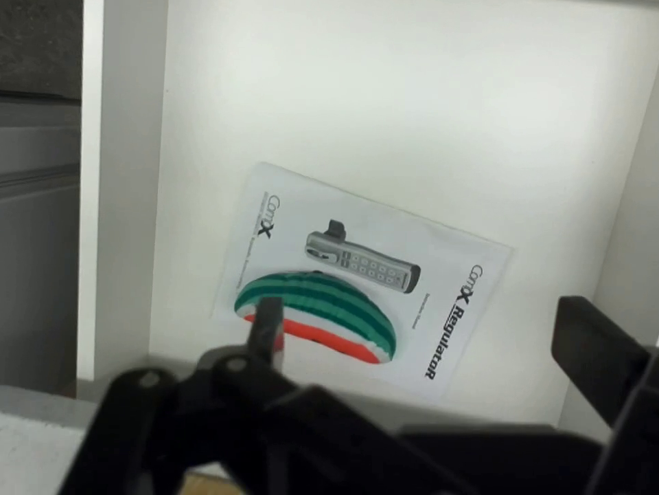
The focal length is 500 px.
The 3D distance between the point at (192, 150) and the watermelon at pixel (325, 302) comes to 17 centimeters.
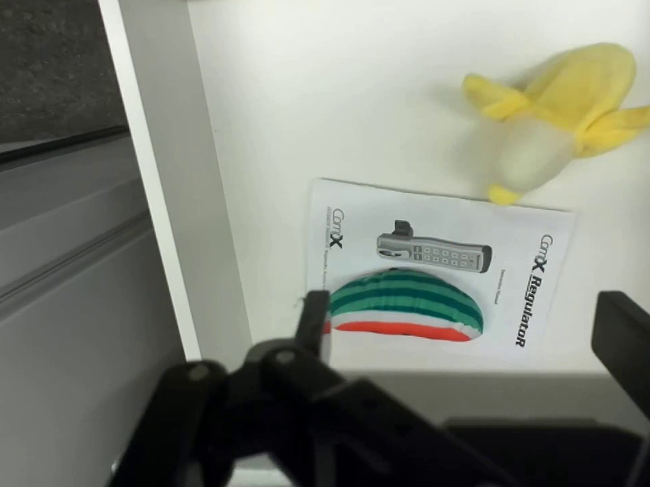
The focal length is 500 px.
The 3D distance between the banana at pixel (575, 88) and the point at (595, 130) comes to 3 centimeters.
